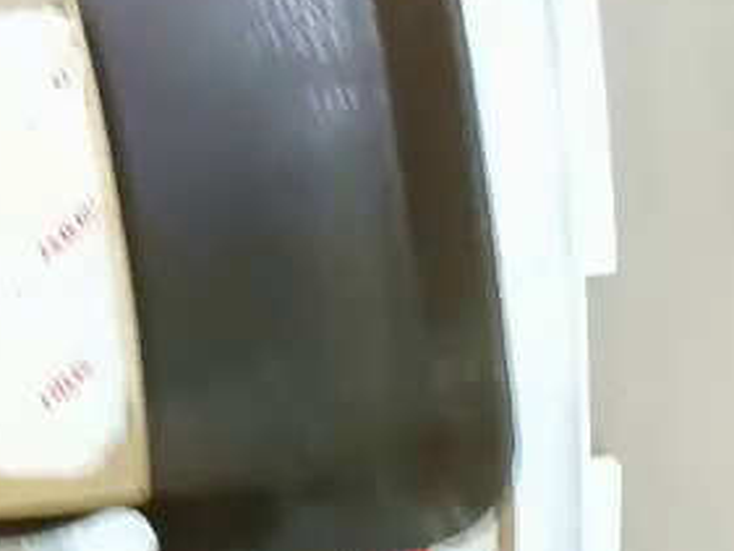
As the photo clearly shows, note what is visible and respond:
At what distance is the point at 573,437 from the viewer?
487mm

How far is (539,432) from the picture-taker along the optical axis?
0.488 m

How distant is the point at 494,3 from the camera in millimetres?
439

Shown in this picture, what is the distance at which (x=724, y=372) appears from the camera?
0.493 m

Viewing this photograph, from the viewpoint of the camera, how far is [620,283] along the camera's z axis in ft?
1.573

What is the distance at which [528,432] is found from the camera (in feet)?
1.604

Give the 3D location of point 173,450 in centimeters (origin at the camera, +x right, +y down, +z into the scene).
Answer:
(-5.0, 4.5, 23.8)

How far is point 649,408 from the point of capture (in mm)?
496

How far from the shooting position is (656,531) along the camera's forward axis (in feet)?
1.680

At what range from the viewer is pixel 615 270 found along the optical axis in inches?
17.70
